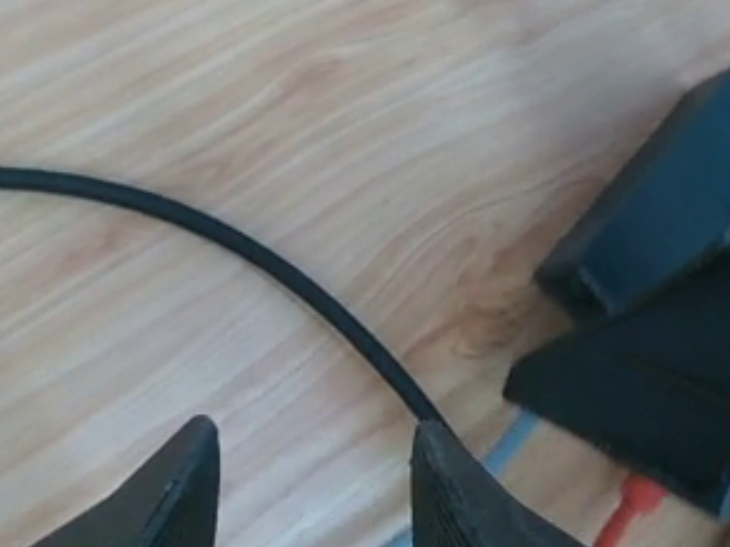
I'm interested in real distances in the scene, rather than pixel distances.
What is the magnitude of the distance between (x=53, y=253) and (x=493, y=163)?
14.0 cm

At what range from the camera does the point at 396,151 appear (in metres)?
0.305

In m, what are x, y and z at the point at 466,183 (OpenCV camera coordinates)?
(0.031, -0.028, 0.311)

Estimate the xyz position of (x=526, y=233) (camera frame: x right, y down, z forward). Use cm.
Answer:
(5.1, -1.2, 31.6)

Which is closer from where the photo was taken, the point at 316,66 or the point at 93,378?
the point at 93,378

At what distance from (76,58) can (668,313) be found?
17.2 centimetres

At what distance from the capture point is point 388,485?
0.282 meters

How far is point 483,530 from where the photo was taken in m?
0.101

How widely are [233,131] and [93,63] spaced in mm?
43

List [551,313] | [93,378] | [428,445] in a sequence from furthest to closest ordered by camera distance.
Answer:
[551,313], [93,378], [428,445]

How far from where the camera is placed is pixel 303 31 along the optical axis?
0.300 m

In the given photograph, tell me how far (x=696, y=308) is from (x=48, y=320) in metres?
0.163

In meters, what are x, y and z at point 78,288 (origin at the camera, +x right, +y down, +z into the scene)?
(-0.077, 0.004, 0.260)

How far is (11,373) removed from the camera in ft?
0.818

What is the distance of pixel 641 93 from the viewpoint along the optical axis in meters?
0.345

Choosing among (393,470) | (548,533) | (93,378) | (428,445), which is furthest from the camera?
(393,470)

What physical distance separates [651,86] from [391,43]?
0.322ft

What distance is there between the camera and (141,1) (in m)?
0.282

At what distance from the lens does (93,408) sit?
10.06 inches

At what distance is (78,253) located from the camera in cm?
26.2

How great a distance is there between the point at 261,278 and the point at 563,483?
11.4 centimetres

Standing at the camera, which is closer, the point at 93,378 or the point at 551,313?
the point at 93,378
